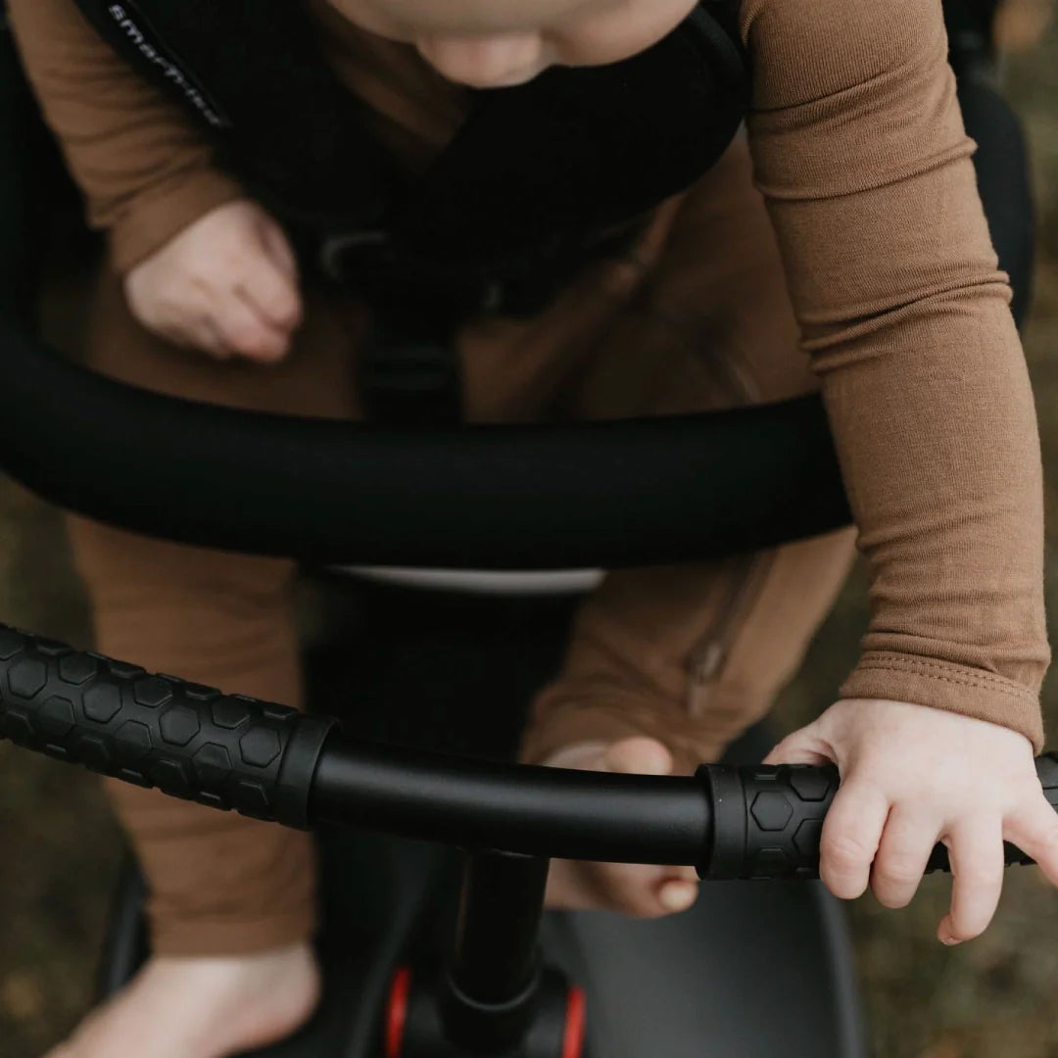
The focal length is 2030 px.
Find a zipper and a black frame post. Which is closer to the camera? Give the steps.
Zipper: pixel (738, 568), depth ≈ 75.9 cm
Black frame post: pixel (495, 951), depth ≈ 67.1 cm
Comparison: 67.1 < 75.9
Answer: black frame post
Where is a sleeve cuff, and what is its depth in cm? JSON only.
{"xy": [948, 691], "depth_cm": 59.4}
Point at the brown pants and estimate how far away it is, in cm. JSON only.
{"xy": [622, 631], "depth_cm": 78.5}
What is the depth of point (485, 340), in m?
0.79
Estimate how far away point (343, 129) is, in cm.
68.6
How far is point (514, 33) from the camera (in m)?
0.55
